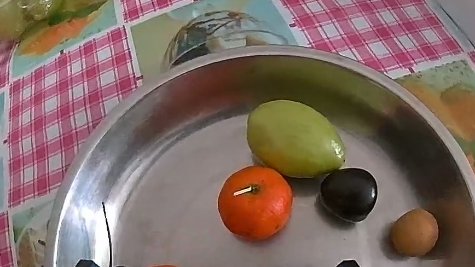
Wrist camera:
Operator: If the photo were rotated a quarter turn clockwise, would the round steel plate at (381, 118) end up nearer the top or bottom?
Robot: Bottom
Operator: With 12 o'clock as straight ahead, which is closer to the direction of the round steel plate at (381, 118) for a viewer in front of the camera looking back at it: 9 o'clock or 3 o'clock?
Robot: 9 o'clock
